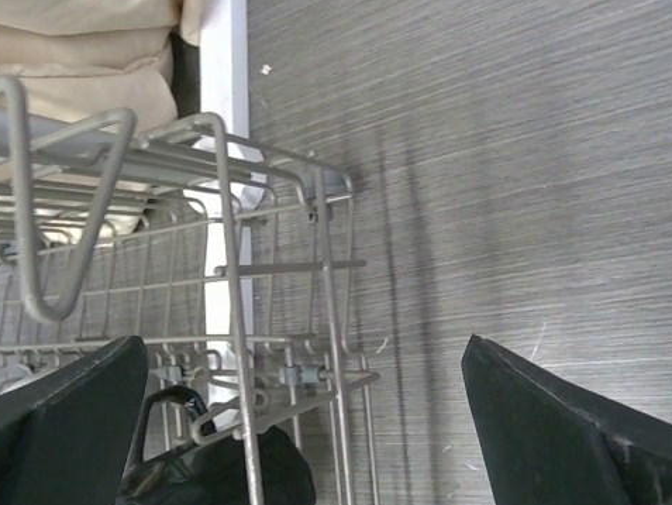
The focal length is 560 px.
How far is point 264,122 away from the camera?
0.40m

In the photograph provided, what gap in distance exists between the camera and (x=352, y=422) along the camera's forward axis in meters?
0.36

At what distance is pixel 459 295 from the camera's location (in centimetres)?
32.8

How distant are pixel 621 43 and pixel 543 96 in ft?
0.14

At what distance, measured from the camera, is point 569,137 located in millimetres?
302

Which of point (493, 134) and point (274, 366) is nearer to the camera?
point (493, 134)

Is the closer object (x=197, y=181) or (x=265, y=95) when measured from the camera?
(x=197, y=181)

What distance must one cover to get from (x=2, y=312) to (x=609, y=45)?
570 mm

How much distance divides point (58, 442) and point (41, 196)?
9.50 inches

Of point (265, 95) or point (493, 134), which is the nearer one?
point (493, 134)

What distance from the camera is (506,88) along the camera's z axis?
0.32 metres

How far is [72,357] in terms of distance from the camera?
18.90 inches

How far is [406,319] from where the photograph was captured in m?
0.34

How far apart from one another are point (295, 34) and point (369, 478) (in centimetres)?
30.2

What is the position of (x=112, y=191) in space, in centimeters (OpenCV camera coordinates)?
(-6.4, -1.7, 15.6)

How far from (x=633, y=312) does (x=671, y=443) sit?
0.23m

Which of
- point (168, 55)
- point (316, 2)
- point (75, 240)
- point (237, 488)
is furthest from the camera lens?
point (75, 240)

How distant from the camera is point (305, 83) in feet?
1.25

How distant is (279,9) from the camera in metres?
0.39

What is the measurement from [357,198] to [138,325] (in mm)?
197

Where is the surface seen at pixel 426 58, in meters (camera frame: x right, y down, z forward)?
(0.054, -0.116, 0.341)

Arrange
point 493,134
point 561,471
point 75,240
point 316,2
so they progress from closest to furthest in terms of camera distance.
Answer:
point 561,471, point 493,134, point 316,2, point 75,240

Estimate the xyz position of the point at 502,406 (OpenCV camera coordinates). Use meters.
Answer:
(0.037, 0.034, 0.122)
